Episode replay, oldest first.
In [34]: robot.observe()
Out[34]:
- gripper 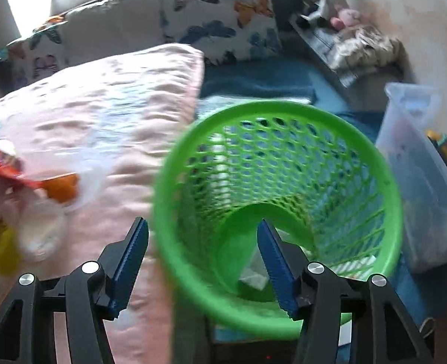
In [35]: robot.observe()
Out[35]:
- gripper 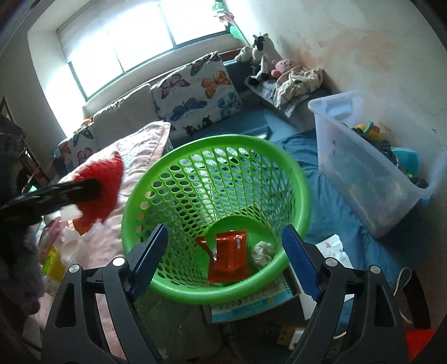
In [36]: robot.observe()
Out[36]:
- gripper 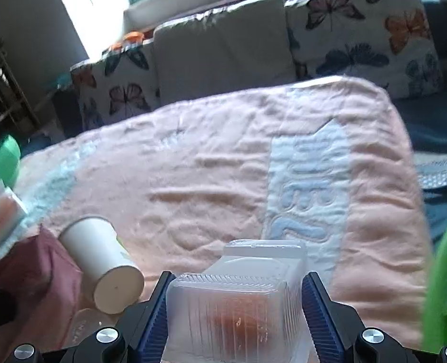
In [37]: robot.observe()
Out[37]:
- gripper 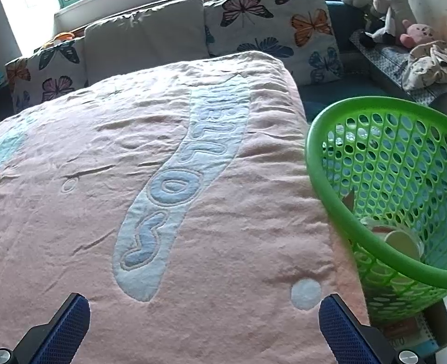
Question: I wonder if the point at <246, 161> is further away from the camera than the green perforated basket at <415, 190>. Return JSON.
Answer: {"value": false}

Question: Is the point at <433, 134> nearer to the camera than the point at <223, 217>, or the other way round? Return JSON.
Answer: {"value": "point at <223, 217>"}

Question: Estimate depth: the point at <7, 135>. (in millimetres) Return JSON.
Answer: {"value_mm": 552}

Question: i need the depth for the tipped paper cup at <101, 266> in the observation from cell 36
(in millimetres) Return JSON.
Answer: {"value_mm": 222}

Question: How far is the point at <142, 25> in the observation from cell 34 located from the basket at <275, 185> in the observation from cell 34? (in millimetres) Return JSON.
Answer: {"value_mm": 1024}

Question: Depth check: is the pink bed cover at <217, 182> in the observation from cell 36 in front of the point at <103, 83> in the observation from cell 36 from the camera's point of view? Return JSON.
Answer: {"value": true}

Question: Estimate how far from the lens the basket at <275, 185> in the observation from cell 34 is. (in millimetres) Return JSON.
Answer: {"value_mm": 404}

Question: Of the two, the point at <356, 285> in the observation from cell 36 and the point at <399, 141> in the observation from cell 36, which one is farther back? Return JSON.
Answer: {"value": "point at <399, 141> in the observation from cell 36"}

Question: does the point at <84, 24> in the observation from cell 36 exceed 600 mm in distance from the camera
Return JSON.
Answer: {"value": true}

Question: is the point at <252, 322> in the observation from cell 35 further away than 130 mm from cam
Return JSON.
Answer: {"value": true}

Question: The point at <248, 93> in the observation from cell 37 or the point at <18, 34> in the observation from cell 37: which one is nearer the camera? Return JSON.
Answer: {"value": "point at <248, 93> in the observation from cell 37"}

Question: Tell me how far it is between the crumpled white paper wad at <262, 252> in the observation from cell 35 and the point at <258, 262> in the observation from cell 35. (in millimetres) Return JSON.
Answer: {"value_mm": 24}

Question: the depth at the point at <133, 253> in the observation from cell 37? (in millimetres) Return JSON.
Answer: {"value_mm": 225}

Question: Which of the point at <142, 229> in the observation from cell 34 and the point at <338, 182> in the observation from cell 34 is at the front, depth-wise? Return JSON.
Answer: {"value": "point at <142, 229> in the observation from cell 34"}

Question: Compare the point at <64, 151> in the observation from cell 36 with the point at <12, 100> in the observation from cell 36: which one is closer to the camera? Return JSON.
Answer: {"value": "point at <64, 151> in the observation from cell 36"}

